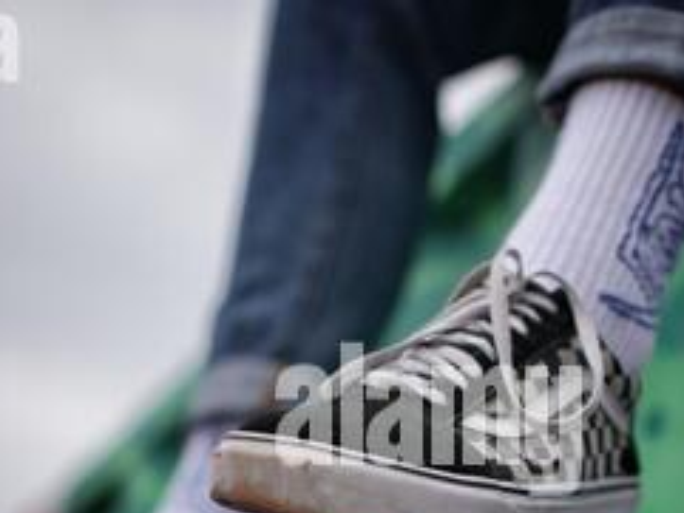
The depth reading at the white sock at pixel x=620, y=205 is 95 cm.
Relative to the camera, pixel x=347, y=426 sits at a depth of 87 cm.
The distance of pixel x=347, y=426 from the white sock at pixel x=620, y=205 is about 18 cm.
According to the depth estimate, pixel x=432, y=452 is 88 cm from the camera.
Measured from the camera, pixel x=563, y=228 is 95 cm away.
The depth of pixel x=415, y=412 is 88 cm.
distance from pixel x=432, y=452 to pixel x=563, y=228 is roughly 14 cm
